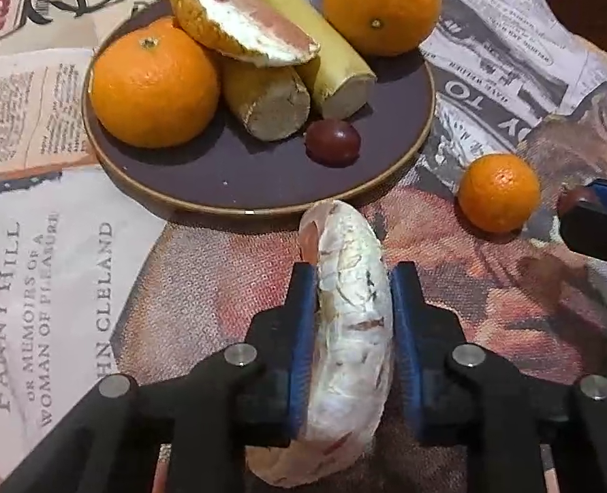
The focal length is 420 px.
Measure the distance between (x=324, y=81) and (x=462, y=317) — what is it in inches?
4.86

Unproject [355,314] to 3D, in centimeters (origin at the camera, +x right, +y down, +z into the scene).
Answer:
(1.3, 1.8, 10.8)

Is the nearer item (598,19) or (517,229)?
(517,229)

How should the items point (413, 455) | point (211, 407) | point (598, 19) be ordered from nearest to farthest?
1. point (211, 407)
2. point (413, 455)
3. point (598, 19)

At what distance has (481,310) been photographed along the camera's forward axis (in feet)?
0.52

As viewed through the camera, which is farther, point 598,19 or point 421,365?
point 598,19

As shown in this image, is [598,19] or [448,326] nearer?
[448,326]

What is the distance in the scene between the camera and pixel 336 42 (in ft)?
0.64

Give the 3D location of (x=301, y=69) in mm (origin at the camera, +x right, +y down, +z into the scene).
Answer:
(-2, -86, 191)

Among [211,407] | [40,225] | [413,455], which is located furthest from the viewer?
[40,225]

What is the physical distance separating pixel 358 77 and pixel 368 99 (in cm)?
2.5

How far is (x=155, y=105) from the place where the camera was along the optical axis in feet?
0.53

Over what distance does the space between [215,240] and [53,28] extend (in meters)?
0.22

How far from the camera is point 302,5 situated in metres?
0.21

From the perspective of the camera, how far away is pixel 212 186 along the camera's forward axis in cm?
18.0

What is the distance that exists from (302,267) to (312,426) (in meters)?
0.04

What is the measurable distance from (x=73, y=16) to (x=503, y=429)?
349mm

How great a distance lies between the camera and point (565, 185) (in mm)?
198

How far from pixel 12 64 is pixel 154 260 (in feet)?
0.58

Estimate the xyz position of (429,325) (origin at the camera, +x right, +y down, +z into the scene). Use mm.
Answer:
(28, 19, 92)

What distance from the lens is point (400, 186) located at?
0.629 ft

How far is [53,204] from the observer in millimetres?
166

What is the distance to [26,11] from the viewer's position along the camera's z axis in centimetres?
24.2
